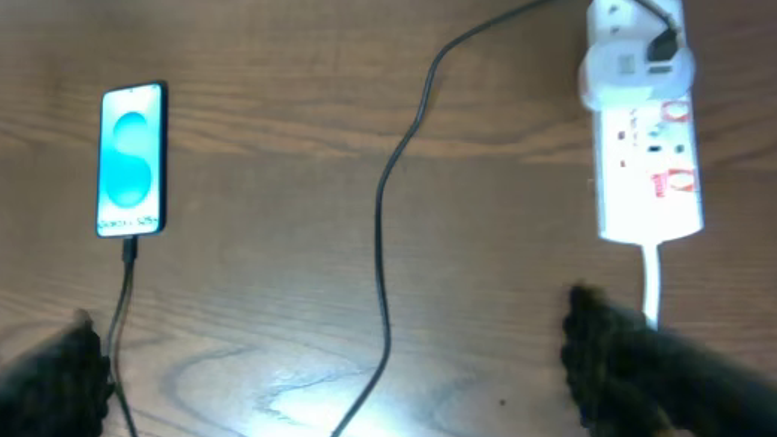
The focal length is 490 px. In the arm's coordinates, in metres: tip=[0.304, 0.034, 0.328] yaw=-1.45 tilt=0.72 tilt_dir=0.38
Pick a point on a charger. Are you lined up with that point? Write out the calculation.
Charger: at (379, 260)
Spot straight below the gripper: (407, 311)
Offset right in the picture ≈ -0.022 m
Offset up in the picture ≈ 0.043 m
Picture right, in the arm's axes = (cos(yaw), sin(yaw)) = (cos(-1.45), sin(-1.45)) = (0.121, -0.993)
Picture up, in the arm's axes = (-sin(yaw), cos(yaw)) = (0.993, 0.121)
Move = offset right * picture right + offset up * picture up = -0.022 * (0.121, -0.993) + 0.043 * (0.993, 0.121) = (0.040, 0.027) m
Target = tip + move = (0.304, 0.034) + (0.040, 0.027) = (0.344, 0.061) m
Distance to move = sqrt(0.040^2 + 0.027^2) = 0.048 m
Lined up (within 0.02 m)? 0.048 >= 0.02, so no
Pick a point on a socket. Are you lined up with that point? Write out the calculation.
Socket: at (647, 129)
Spot straight below the gripper: (407, 311)
Offset right in the picture ≈ 0.192 m
Offset up in the picture ≈ 0.136 m
Picture right, in the arm's axes = (cos(yaw), sin(yaw)) = (cos(-1.45), sin(-1.45)) = (0.121, -0.993)
Picture up, in the arm's axes = (-sin(yaw), cos(yaw)) = (0.993, 0.121)
Move = offset right * picture right + offset up * picture up = 0.192 * (0.121, -0.993) + 0.136 * (0.993, 0.121) = (0.158, -0.174) m
Target = tip + move = (0.304, 0.034) + (0.158, -0.174) = (0.462, -0.140) m
Distance to move = sqrt(0.158^2 + (-0.174)^2) = 0.235 m
Lined up (within 0.02 m)? 0.235 >= 0.02, so no
